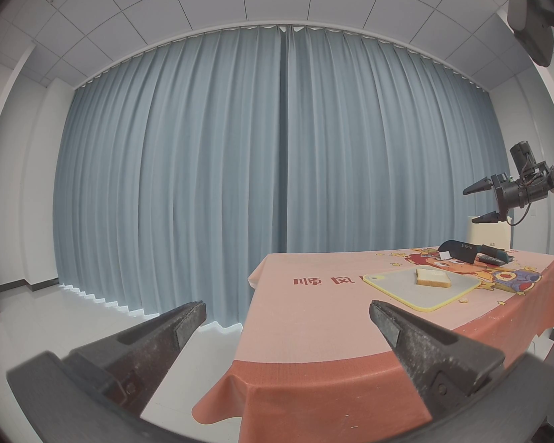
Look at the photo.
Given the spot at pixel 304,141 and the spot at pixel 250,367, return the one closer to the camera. The spot at pixel 250,367.
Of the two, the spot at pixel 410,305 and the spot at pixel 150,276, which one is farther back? The spot at pixel 150,276.
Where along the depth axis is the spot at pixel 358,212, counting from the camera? 1.2 metres.
